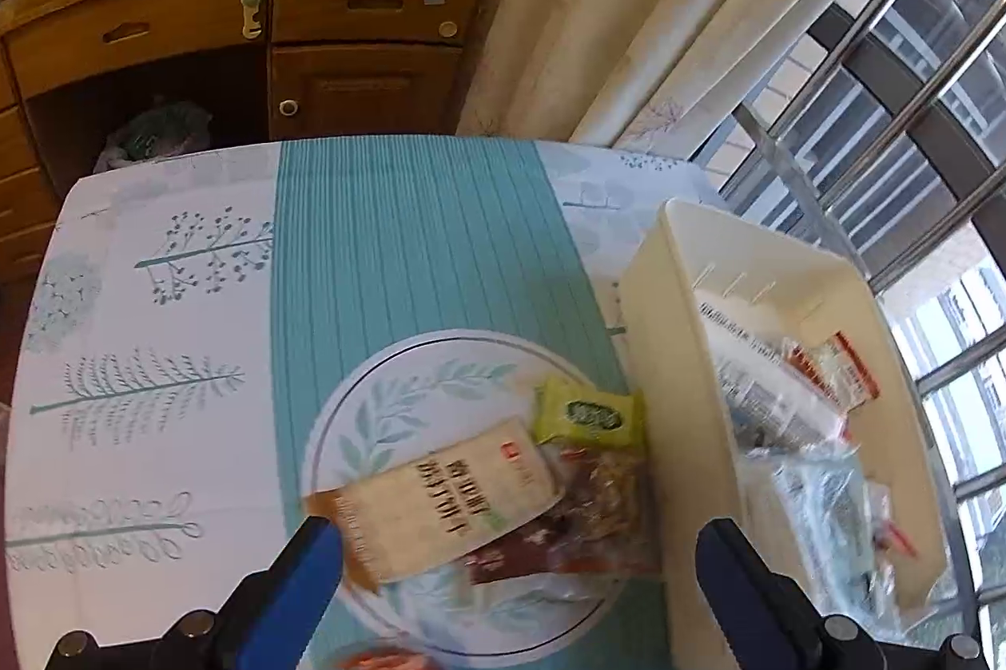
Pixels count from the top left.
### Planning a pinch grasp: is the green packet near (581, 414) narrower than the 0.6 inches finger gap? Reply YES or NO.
NO.

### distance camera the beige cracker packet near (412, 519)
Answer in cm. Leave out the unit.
24.3

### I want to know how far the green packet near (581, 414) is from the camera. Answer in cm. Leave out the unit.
29.8

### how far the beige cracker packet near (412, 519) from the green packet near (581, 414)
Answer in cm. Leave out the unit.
11.9

